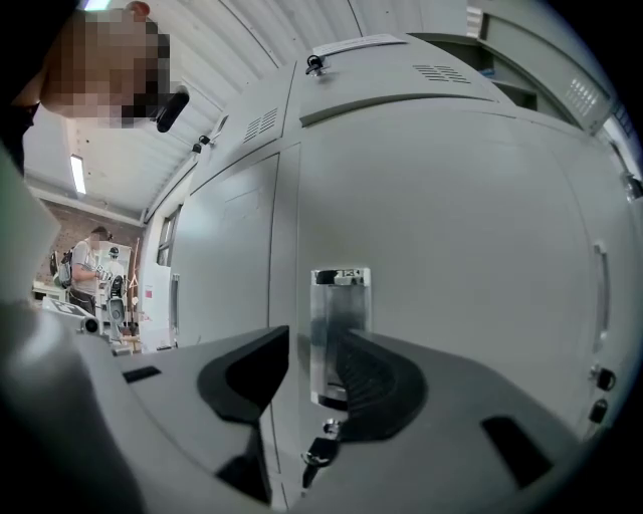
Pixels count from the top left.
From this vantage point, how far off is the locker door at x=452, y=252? Looks like 8.0 cm.
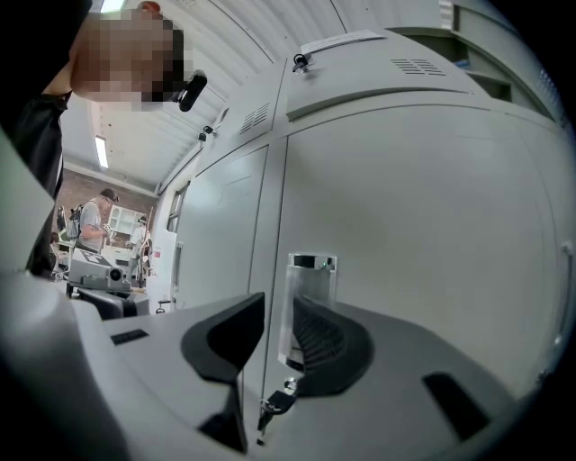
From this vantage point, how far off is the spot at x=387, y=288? Looks like 7.6 cm.
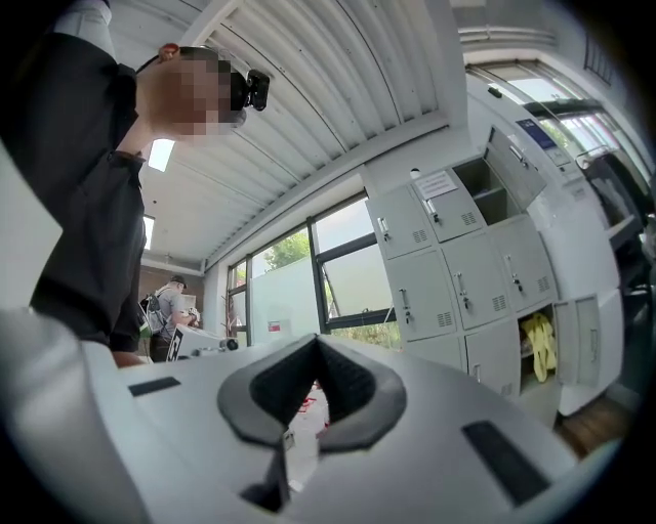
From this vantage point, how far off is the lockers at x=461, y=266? Looks like 63.6 cm.
